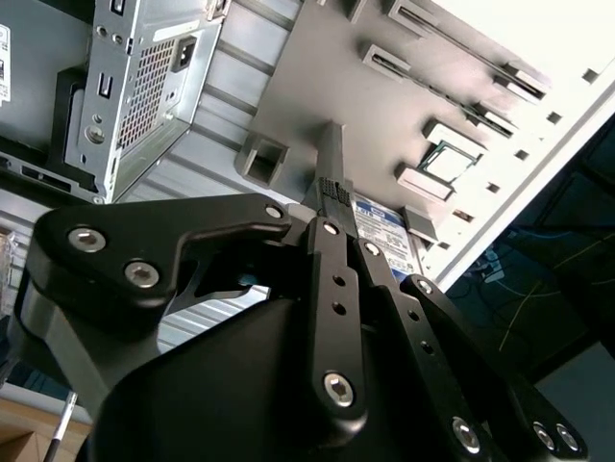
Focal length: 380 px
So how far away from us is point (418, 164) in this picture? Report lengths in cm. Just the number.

36.3

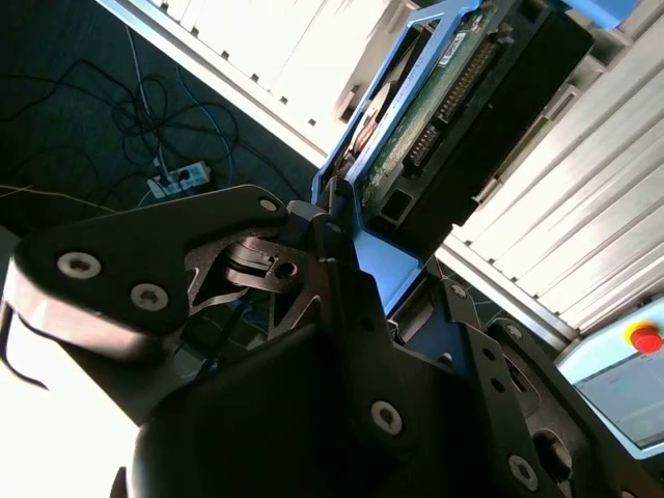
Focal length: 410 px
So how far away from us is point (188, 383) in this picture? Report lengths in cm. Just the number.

6.6

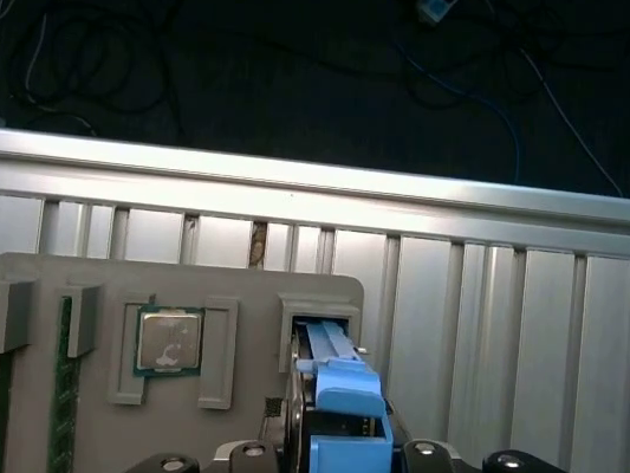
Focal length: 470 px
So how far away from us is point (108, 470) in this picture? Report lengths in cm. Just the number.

25.3

